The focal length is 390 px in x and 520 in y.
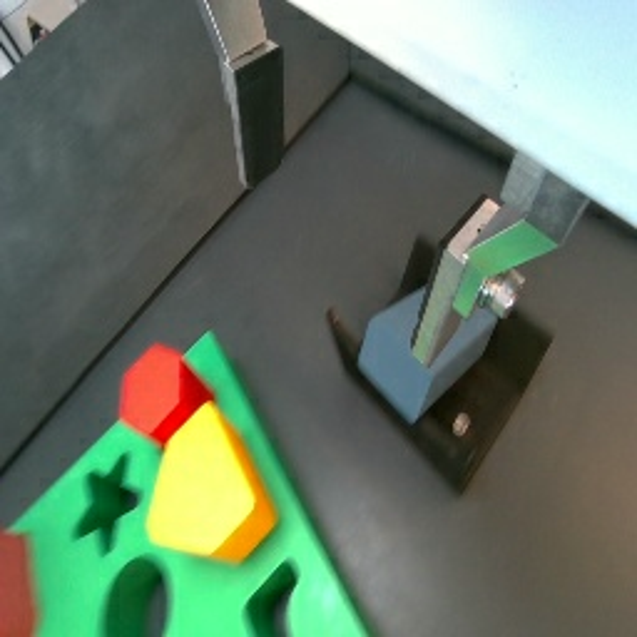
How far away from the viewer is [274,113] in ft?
0.53

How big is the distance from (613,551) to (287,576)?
0.21 metres

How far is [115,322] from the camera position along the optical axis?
1.376 feet

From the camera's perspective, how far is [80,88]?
15.42 inches

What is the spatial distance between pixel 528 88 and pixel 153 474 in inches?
11.94

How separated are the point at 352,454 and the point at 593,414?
0.18 meters

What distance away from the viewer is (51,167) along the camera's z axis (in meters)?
0.39

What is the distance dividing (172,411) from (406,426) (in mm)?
164

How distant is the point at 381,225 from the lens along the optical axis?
1.295 ft

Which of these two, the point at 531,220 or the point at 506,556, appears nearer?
the point at 531,220

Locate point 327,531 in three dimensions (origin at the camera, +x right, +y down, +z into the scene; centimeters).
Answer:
(1.2, 12.1, 29.8)

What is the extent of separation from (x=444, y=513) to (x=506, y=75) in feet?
0.87

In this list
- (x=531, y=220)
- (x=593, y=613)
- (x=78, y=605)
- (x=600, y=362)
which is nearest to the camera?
(x=531, y=220)

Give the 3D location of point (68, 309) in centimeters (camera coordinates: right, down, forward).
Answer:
(-25.3, -0.9, 40.3)

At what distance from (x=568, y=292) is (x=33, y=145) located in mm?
505

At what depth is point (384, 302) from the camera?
0.36 metres

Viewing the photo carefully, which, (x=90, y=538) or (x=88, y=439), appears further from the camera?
(x=88, y=439)

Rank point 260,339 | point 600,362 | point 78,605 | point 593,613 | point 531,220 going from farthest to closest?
point 260,339 → point 600,362 → point 78,605 → point 593,613 → point 531,220

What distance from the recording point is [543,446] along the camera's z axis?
0.925ft

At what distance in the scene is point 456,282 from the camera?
0.11 metres

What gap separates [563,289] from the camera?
1.058ft

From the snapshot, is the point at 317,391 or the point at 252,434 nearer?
the point at 252,434

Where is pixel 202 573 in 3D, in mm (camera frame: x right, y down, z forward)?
(-72, 127, 259)
